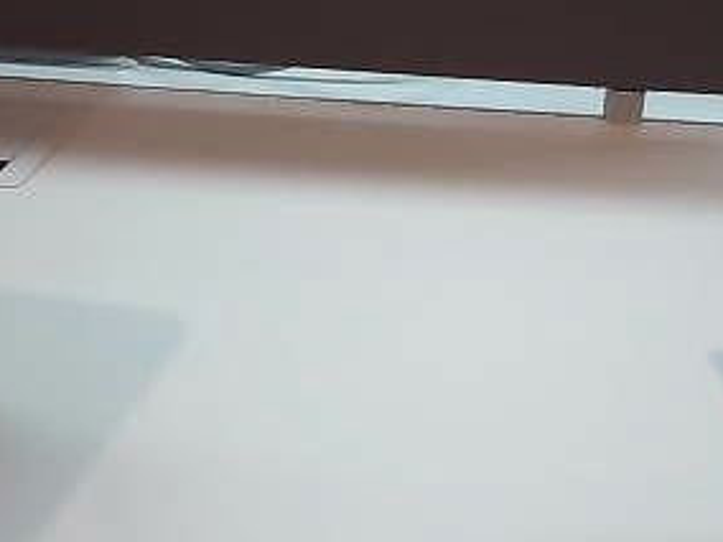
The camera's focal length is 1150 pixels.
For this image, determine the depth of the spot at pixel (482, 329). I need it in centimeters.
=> The distance between the lens and the spot at pixel (482, 329) is 46.4cm.
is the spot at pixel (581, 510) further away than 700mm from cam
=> No
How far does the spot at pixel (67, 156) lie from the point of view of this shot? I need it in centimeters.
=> The camera is separated from the spot at pixel (67, 156) by 61.1cm.
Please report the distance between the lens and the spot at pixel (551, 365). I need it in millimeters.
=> The estimated depth of the spot at pixel (551, 365) from the camera is 440mm.
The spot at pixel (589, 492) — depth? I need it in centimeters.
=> The camera sees the spot at pixel (589, 492) at a depth of 37.2cm.
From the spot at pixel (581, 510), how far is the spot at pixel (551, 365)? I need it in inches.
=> The distance of the spot at pixel (581, 510) from the spot at pixel (551, 365) is about 3.4in.
